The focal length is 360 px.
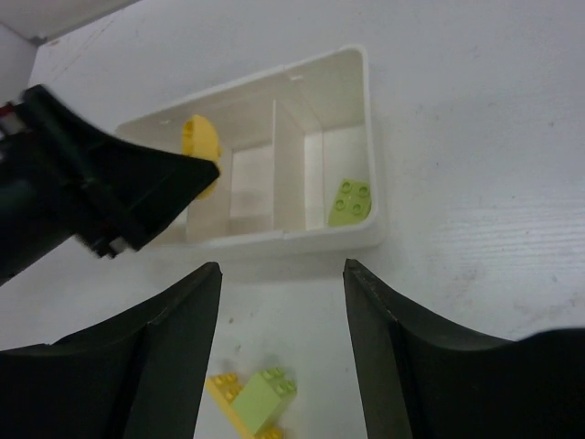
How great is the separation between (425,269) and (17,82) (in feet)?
2.796

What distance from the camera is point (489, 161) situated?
289mm

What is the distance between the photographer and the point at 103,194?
0.194m

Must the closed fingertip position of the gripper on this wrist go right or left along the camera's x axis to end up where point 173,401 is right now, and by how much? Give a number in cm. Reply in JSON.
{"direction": "left", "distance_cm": 2.6}

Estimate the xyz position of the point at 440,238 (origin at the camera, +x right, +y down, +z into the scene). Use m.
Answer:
(0.118, 0.013, 0.291)

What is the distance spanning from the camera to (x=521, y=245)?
26.5 cm

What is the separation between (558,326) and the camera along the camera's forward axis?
243 millimetres

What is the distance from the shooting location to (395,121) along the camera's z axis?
33.3 cm

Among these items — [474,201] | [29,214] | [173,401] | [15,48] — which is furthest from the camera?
[15,48]

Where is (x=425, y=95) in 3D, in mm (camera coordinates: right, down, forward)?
(119, -115, 327)

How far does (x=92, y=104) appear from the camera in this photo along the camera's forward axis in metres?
0.565

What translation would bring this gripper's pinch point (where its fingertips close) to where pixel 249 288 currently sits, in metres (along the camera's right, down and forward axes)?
(-0.039, 0.046, 0.207)

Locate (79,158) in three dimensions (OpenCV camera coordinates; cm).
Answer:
(-11.0, -3.3, 18.4)

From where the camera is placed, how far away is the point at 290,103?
323 mm

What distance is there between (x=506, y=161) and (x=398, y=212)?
0.304 feet

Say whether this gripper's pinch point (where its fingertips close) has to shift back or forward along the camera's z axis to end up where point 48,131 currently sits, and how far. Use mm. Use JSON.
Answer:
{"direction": "forward", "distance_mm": 25}

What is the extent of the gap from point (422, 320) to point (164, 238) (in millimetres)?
359

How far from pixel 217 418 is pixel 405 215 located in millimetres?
254

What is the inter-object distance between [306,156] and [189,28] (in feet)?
0.987

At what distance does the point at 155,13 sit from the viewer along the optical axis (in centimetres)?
55.4

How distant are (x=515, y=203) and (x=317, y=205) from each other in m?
0.163

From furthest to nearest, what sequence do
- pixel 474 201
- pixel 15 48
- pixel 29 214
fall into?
pixel 15 48, pixel 474 201, pixel 29 214

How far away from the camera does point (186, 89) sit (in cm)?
47.3

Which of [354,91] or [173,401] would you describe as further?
[354,91]

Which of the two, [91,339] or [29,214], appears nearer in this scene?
[91,339]

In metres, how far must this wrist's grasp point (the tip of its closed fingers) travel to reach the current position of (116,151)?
0.128

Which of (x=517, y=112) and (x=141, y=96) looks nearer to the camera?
(x=517, y=112)
